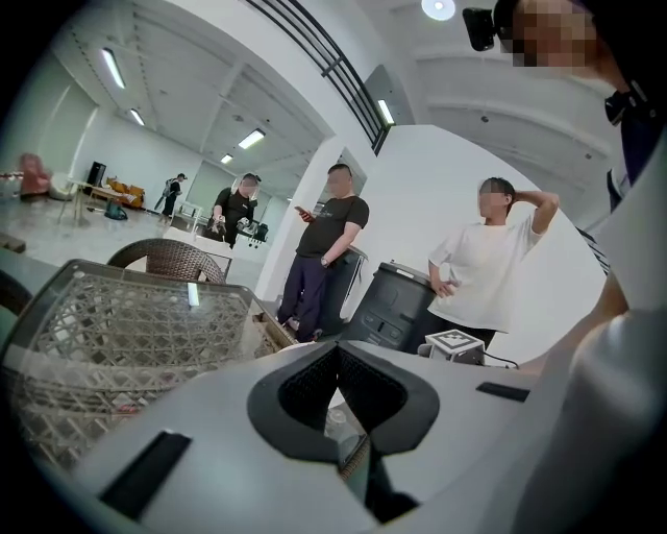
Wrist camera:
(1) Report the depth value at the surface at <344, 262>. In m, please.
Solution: Maybe 1.489 metres.
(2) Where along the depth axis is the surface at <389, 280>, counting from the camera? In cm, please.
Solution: The surface at <389, 280> sits about 117.6 centimetres away.
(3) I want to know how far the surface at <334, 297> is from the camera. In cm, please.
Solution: That's 153.3 centimetres.
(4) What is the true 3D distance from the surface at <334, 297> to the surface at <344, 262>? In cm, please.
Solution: 36.7 centimetres or so.
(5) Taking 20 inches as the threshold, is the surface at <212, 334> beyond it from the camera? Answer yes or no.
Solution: no
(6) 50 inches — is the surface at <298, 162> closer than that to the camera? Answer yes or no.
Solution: no
